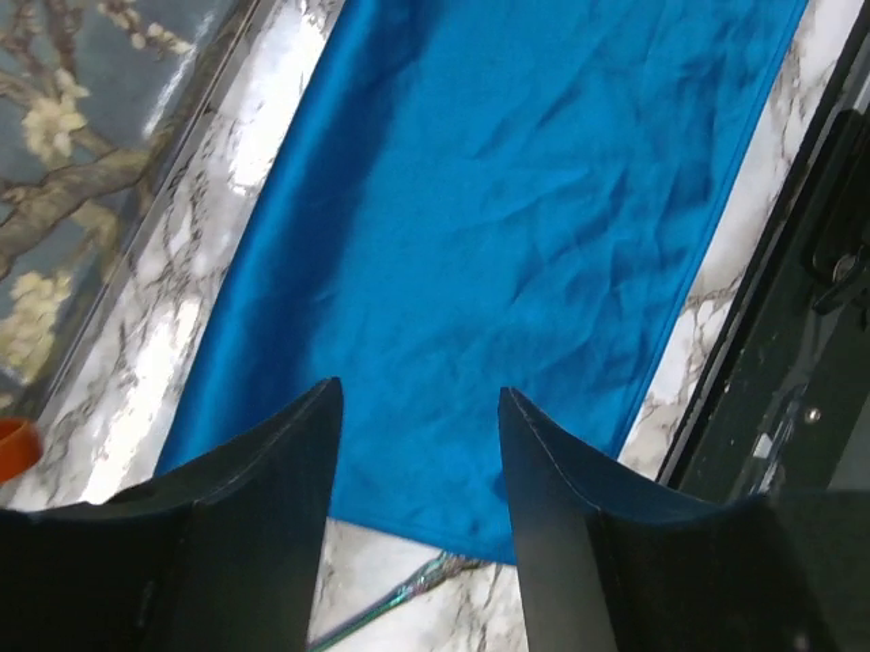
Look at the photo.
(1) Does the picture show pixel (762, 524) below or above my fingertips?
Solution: below
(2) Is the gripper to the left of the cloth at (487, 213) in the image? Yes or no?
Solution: yes
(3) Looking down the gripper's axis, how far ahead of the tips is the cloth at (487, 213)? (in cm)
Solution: 14.1 centimeters
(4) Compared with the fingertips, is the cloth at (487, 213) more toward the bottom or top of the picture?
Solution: top
